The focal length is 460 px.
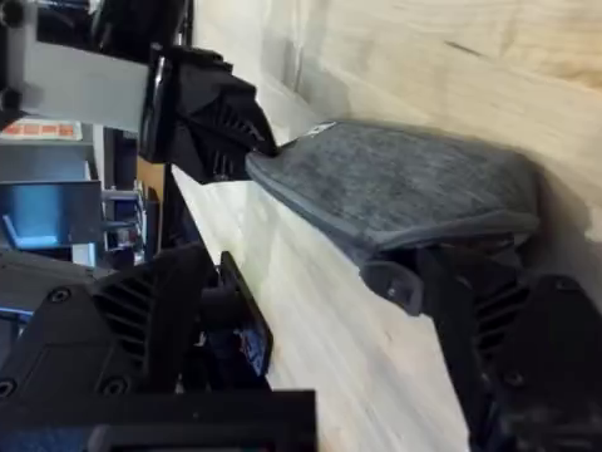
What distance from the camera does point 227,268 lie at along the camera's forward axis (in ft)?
2.28

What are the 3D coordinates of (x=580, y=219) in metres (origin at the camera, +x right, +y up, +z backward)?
(0.130, 0.003, -0.210)

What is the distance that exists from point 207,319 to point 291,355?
148 mm

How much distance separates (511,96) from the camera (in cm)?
23.9

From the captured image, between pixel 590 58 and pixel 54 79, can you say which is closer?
pixel 590 58

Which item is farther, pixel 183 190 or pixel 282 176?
pixel 183 190

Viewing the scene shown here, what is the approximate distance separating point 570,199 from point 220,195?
589mm

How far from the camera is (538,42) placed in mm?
223

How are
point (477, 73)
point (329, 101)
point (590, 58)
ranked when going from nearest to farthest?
1. point (590, 58)
2. point (477, 73)
3. point (329, 101)

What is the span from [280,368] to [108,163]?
6.807 feet

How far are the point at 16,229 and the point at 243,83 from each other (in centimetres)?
187.9

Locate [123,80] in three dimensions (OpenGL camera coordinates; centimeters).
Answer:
(-14.6, 11.9, -37.8)

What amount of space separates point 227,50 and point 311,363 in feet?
1.48

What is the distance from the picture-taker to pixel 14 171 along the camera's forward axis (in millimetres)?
2956

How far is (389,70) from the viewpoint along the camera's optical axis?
0.33 metres

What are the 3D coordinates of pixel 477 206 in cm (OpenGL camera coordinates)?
(7.9, 0.9, -20.3)

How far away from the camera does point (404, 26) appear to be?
311mm

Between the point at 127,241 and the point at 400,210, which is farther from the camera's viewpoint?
the point at 127,241

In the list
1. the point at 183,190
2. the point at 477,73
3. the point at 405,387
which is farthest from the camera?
the point at 183,190

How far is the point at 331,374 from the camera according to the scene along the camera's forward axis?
44.2 cm

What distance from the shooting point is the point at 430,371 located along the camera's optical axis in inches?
12.32

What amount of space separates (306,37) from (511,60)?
0.811 ft

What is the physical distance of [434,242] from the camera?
0.700 feet
